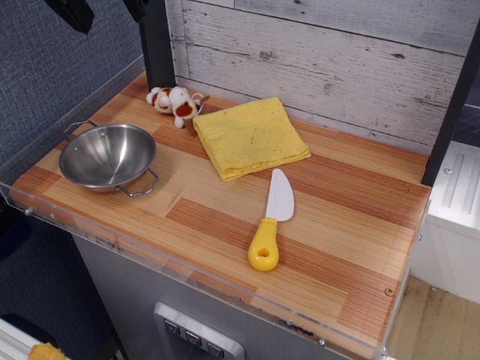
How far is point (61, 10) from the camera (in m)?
0.376
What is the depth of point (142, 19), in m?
0.382
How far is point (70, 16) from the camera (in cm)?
38.2
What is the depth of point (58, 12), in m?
0.378
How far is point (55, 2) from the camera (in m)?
0.369
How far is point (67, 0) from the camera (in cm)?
37.8
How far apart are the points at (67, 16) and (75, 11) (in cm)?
0.9
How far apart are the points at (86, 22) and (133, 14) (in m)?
0.052
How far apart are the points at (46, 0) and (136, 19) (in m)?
0.071
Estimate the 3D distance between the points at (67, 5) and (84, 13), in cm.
2.4
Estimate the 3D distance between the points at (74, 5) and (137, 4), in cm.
6.0
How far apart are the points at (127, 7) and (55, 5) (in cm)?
5.9
